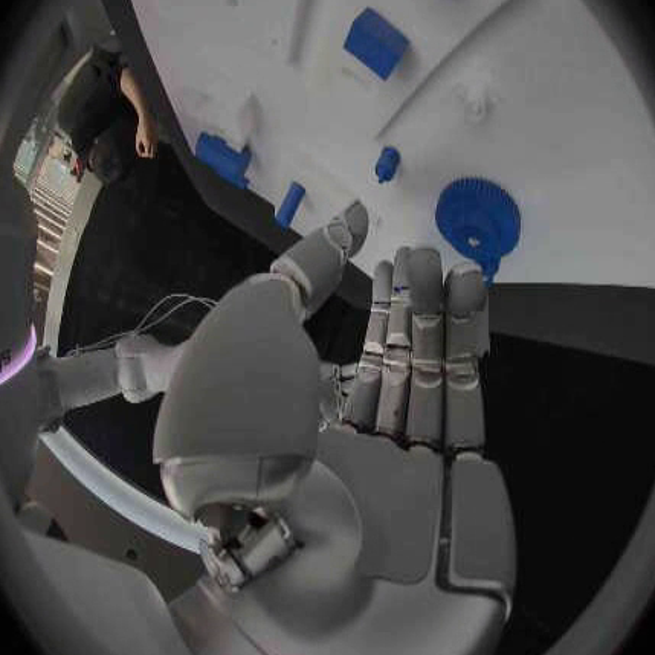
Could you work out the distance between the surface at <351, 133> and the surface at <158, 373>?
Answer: 43.0 cm
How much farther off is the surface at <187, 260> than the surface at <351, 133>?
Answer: 107.9 cm
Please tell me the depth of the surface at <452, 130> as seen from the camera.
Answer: 7.8 cm
